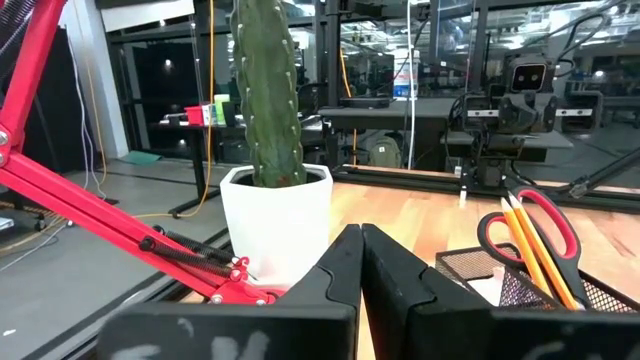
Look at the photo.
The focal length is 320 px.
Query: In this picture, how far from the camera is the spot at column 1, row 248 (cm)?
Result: I'd estimate 241 centimetres.
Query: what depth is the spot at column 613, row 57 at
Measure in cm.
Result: It's about 304 centimetres away.
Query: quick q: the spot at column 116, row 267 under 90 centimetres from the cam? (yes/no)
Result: No.
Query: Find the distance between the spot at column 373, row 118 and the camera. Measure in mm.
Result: 1098 millimetres.
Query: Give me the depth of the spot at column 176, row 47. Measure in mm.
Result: Estimated at 4093 millimetres.
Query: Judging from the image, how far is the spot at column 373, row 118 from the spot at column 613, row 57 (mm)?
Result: Straight line: 3379 millimetres.
